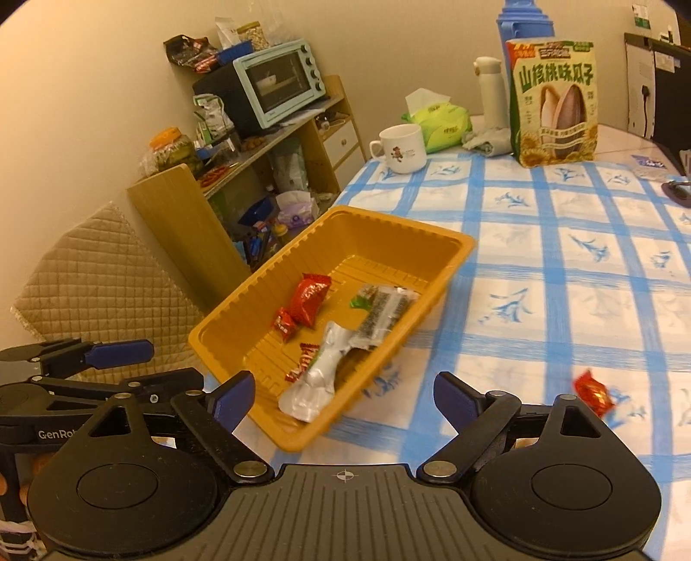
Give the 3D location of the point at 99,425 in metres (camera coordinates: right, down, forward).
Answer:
(-0.064, 0.033, 0.061)

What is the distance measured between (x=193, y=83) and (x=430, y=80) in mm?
927

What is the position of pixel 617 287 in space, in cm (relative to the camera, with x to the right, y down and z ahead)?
(31.8, -1.3, 27.7)

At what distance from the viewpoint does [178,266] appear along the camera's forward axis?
3.570ft

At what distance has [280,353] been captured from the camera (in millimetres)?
372

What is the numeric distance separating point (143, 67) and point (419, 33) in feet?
3.410

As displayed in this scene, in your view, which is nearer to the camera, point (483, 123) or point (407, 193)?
point (407, 193)

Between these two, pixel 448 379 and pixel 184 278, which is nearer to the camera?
pixel 448 379

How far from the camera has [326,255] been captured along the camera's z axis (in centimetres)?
43.4

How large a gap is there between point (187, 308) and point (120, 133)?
2.181 feet

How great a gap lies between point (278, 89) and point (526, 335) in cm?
119.7

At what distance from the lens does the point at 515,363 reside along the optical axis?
0.272 metres

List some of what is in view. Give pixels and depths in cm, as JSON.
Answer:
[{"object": "red candy", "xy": [593, 390], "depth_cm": 20.6}]

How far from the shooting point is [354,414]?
0.955 ft

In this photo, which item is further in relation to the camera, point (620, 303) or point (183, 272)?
point (183, 272)

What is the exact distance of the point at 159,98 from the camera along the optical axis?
875 millimetres

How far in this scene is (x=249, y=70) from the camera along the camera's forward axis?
0.872 meters

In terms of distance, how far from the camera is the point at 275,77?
1008 millimetres
